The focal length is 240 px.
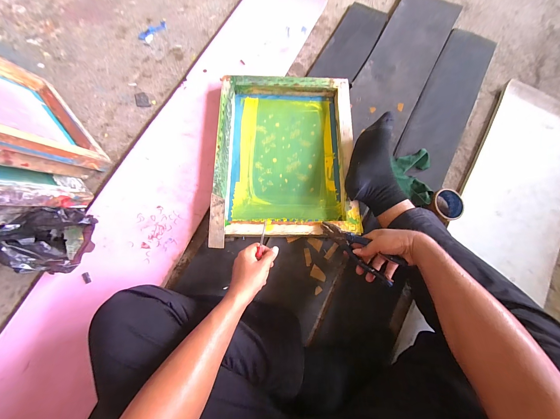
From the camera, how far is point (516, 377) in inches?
10.65

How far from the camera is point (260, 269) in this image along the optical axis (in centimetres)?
47.2

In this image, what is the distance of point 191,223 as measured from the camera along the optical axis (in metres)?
0.62

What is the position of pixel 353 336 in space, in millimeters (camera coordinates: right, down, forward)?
(167, 289, 543)

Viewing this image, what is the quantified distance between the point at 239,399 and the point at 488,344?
393 millimetres

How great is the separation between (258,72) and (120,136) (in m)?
0.45

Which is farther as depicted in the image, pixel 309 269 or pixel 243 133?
pixel 243 133

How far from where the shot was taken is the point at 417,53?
0.76 m

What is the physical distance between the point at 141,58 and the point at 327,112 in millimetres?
610

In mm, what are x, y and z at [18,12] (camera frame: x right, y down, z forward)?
(-844, -637, 772)

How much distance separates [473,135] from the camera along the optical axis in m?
0.71

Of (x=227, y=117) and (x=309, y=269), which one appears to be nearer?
(x=309, y=269)

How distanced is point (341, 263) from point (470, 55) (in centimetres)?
80.0

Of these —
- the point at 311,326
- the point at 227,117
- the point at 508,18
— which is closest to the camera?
the point at 311,326

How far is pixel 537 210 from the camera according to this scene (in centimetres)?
62.3

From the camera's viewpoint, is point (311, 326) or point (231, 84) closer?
point (311, 326)

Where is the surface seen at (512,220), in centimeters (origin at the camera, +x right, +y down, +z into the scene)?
(60.0, 2.9, 62.0)

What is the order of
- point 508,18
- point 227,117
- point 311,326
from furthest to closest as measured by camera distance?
1. point 508,18
2. point 227,117
3. point 311,326

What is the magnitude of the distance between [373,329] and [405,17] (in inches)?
37.74

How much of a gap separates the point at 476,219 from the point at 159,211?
2.748ft

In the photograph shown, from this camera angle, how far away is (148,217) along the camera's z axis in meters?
0.62

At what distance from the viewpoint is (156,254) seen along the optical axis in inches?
23.43

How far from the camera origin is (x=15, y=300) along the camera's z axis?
55.0 cm
